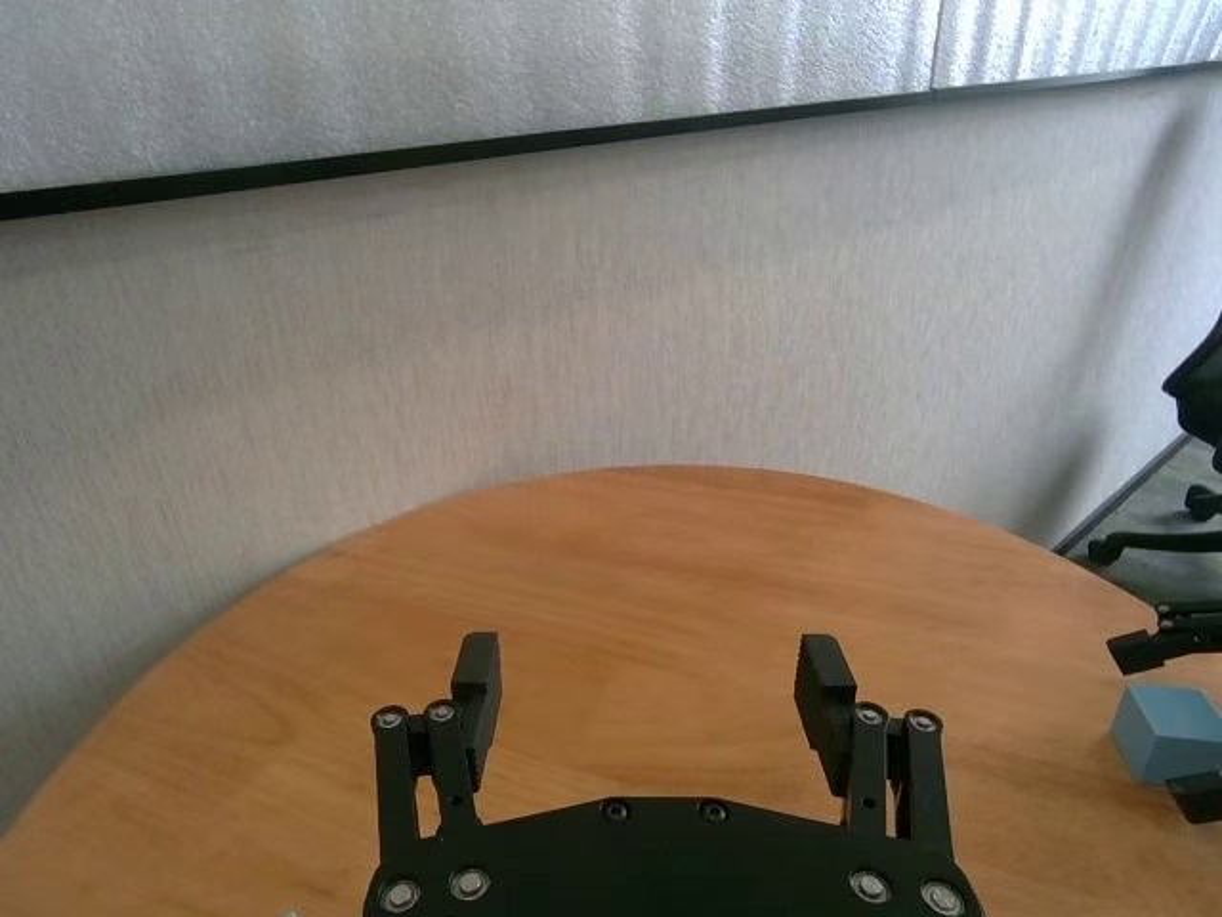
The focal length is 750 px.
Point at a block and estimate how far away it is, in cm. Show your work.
Pixel: (1165, 726)
Edge pixels: (1166, 686), (1166, 780)
Size in the image = 780 − 686 = 94 px
True size ≈ 3.9 cm
Distance = focal length × true size ÷ size in the image = 750 × 3.9 ÷ 94 = 31.1 cm
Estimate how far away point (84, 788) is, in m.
0.350
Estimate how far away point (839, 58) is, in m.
0.651
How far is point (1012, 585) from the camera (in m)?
0.445
